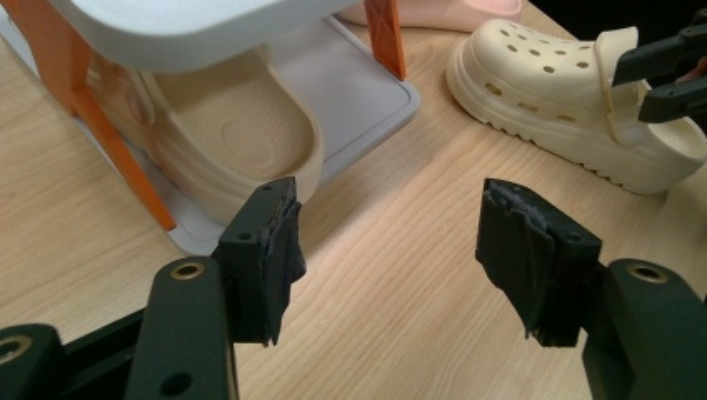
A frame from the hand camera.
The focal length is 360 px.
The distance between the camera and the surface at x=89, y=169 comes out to 24.0 cm.
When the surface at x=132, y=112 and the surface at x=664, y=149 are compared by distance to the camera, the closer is the surface at x=132, y=112.
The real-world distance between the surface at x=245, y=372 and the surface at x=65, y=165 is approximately 18.0 cm.
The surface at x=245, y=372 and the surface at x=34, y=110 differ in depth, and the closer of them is the surface at x=245, y=372.
